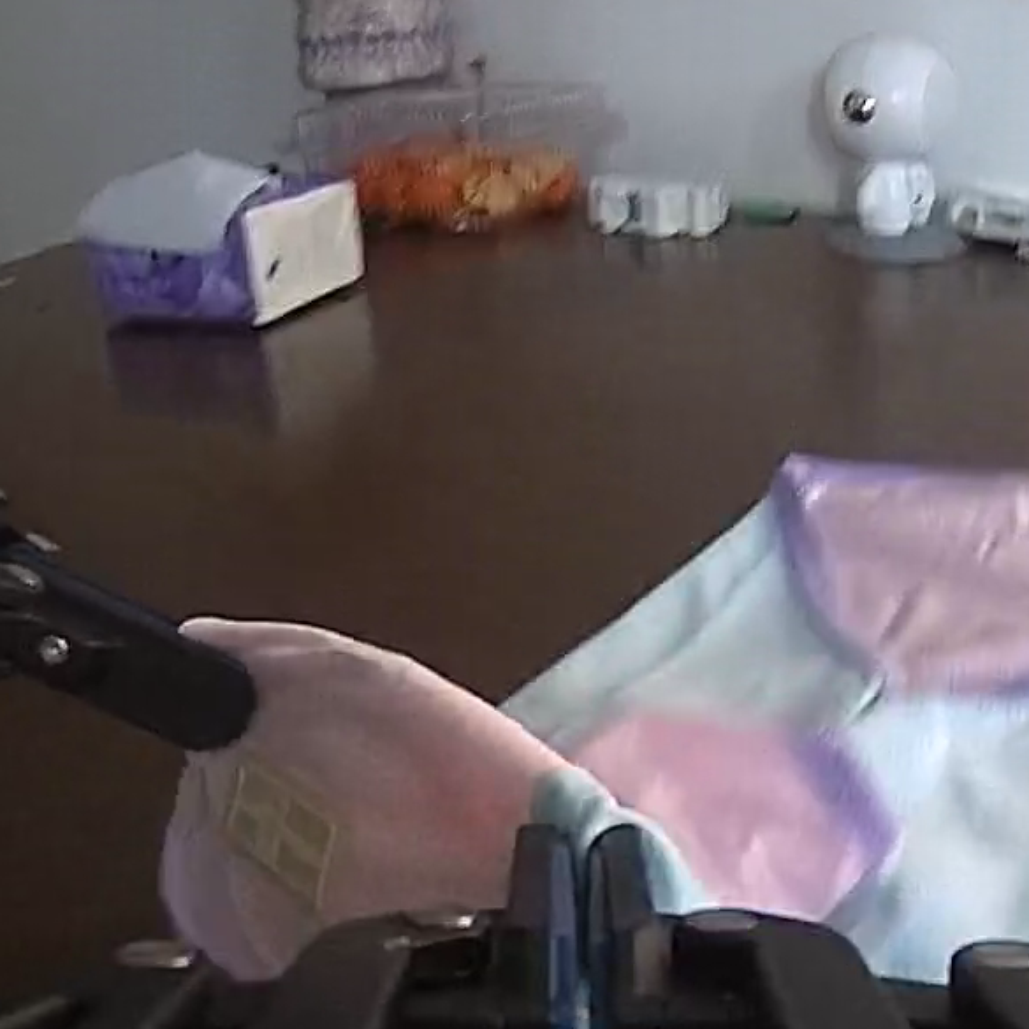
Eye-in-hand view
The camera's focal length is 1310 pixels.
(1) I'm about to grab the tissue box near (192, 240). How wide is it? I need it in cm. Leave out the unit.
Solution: 9.4
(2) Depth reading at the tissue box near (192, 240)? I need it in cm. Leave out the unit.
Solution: 70.2
